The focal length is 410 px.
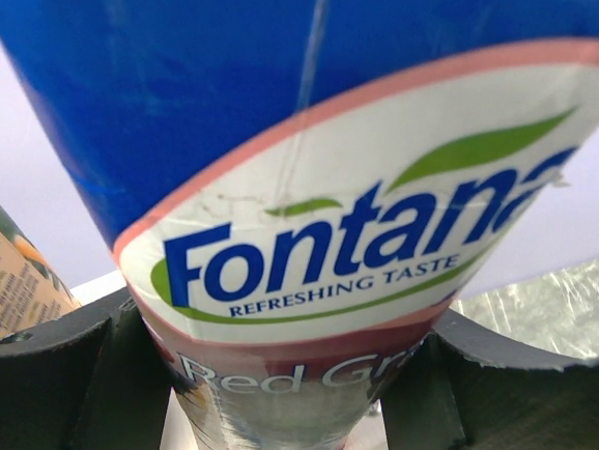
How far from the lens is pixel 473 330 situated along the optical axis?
85 millimetres

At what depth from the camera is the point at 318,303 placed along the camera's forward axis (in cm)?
6.3

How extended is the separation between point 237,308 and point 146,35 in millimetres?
40

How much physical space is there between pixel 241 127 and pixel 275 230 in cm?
1.5

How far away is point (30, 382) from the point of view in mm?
59

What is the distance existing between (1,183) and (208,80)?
0.43 m

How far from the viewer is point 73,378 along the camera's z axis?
70 mm

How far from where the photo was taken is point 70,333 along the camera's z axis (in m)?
0.08

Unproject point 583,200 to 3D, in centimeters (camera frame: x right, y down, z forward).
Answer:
(40.3, -3.4, 57.2)

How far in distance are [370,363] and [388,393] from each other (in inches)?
1.52

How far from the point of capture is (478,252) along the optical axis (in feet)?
0.21

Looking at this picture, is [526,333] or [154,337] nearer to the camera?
[154,337]

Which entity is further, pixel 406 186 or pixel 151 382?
pixel 151 382

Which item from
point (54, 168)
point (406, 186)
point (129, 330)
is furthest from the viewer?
point (54, 168)

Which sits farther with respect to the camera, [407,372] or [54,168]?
[54,168]

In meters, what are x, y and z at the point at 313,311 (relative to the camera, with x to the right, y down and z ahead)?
(0.002, 0.014, 0.064)

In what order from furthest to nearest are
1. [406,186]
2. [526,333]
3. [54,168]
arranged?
[526,333], [54,168], [406,186]

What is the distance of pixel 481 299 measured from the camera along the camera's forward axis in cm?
65.1

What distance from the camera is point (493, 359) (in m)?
0.06

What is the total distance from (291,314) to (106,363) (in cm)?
4.5

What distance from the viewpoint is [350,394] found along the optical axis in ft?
0.29

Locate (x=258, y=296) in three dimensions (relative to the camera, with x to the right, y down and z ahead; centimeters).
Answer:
(-0.6, 1.1, 6.1)
